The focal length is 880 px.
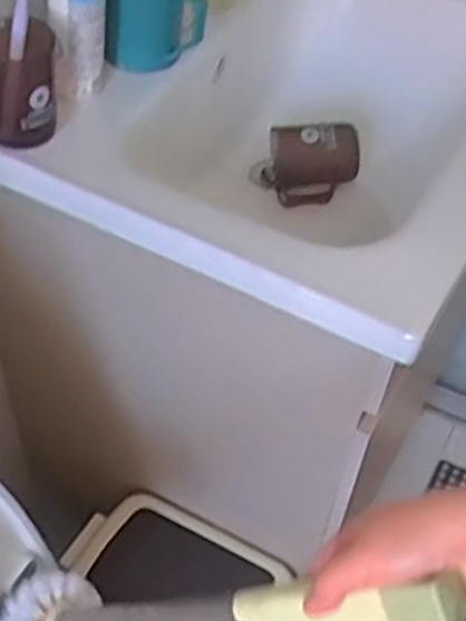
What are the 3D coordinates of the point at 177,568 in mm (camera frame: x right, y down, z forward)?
(-71, 331, 1107)

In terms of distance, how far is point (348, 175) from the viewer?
1.034 meters

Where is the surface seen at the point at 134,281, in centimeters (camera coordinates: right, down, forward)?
(-9.3, -2.7, 83.5)

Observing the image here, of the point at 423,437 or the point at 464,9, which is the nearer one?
the point at 464,9

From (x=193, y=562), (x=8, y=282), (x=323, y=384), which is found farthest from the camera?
(x=193, y=562)

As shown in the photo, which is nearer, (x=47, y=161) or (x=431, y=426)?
(x=47, y=161)

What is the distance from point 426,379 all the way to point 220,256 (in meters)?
1.016

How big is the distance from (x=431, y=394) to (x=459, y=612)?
1.273 metres

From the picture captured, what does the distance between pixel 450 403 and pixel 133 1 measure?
1.054 m

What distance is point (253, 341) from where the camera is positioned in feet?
2.648

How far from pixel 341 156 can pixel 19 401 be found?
50.4 centimetres

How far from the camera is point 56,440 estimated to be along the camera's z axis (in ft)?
3.779

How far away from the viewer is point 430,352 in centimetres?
164.3

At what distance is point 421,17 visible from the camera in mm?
1093

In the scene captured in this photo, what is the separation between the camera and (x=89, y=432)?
1107mm

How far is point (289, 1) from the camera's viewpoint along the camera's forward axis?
1.134 m

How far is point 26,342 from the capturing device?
1045 millimetres

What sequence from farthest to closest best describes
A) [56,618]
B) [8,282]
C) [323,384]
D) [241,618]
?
[8,282] > [323,384] > [56,618] > [241,618]

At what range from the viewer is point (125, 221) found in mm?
779

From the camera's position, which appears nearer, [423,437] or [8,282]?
[8,282]

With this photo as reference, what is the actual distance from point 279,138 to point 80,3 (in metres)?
0.304

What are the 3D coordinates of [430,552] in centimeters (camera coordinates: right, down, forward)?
(10.0, 12.2, 43.4)

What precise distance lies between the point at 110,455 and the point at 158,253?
0.430 metres
